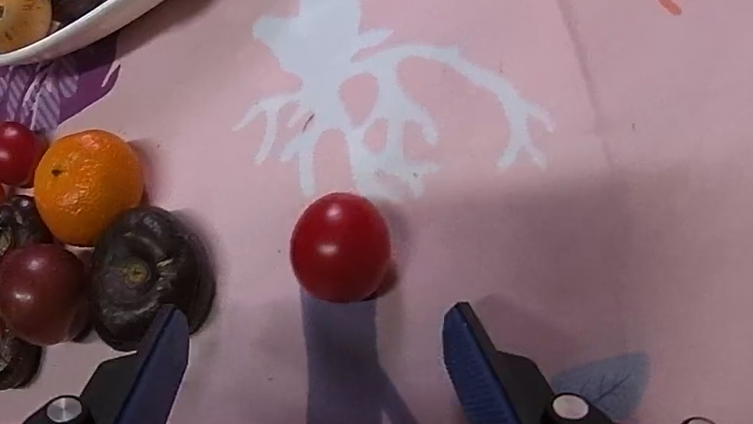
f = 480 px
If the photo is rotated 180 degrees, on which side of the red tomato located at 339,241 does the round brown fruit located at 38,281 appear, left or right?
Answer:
right
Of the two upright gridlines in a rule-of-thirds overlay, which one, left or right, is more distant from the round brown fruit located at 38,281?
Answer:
right
